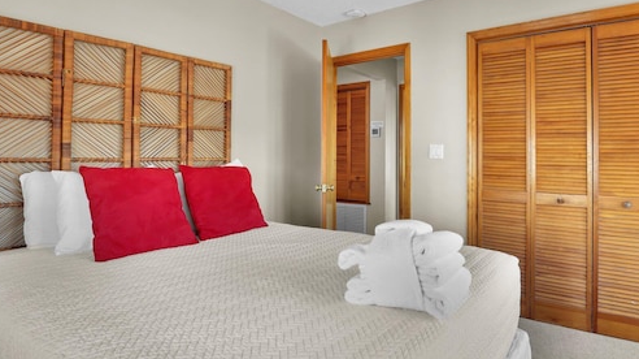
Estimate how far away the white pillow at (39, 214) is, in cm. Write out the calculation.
Endpoints: (38, 171), (41, 248)
True size ≈ 38.5 cm
Size in the image = √((41 − 38)² + (248 − 171)²) = 77 px
Focal length ≈ 380 px
Distance = focal length × true size ÷ size in the image = 380 × 38.5 ÷ 77 = 190.0 cm
